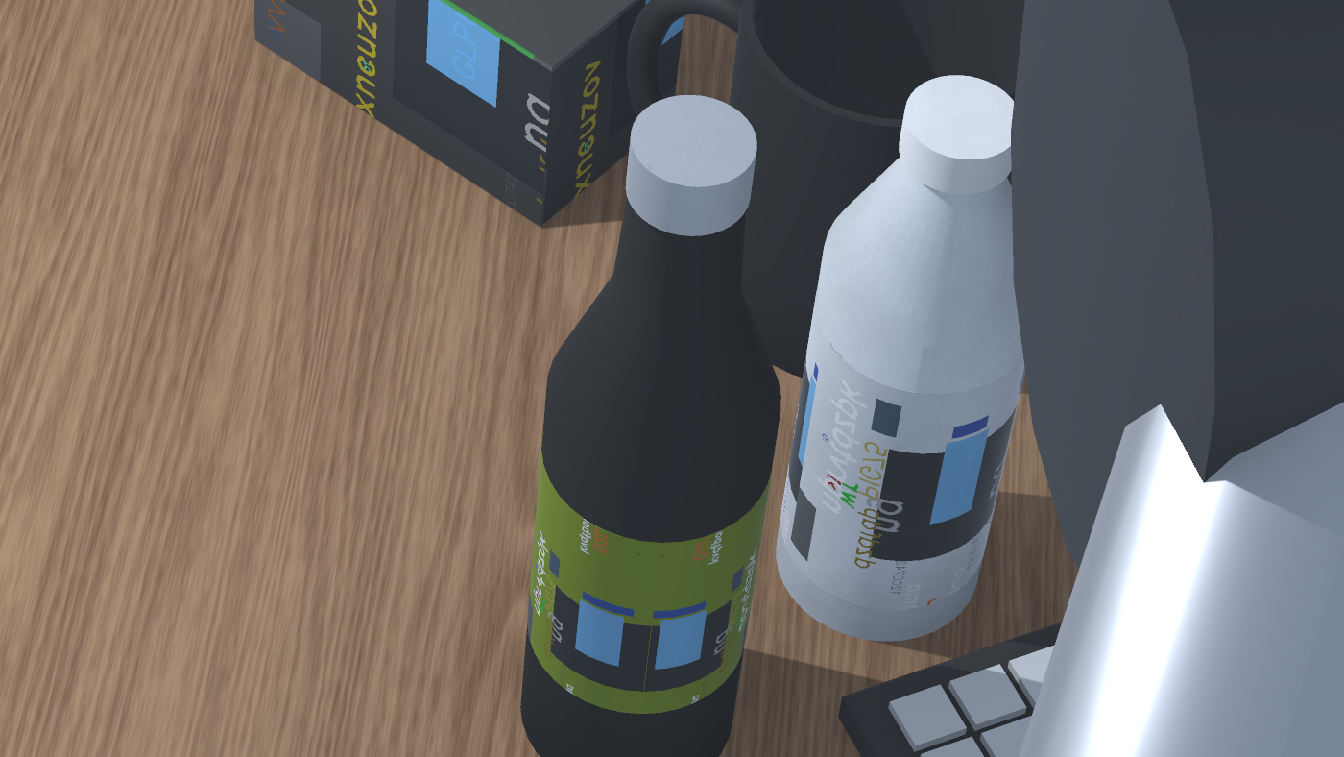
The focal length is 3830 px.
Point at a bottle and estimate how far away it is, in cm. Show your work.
Pixel: (655, 464)
Edges: (544, 419), (776, 439)
Size in pixels = sqrt((776 - 544)**2 + (439 - 419)**2) = 233 px
True size ~ 5.9 cm
Distance from the camera = focal length * true size / size in pixels = 3830 * 5.9 / 233 = 97.0 cm
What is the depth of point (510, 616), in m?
1.10
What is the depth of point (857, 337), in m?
1.01
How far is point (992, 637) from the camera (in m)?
1.10
